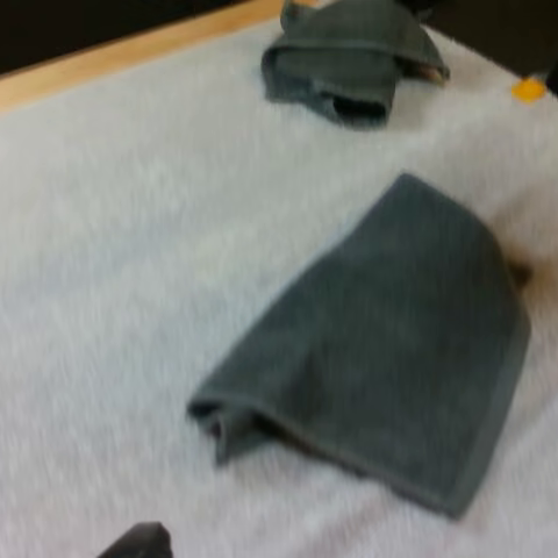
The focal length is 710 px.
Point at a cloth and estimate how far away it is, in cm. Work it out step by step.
Position in the image: (340, 58)
Endpoints: (262, 63), (443, 63)
Size in the image = 443 - 262 = 181 px
Real size: about 17.1 cm
Depth = focal length * real size / size in the image = 710 * 17.1 / 181 = 67.1 cm
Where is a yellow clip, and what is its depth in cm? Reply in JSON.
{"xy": [531, 87], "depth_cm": 68.5}
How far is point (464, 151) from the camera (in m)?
0.610
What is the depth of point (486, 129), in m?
0.633
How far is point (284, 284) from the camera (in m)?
0.495
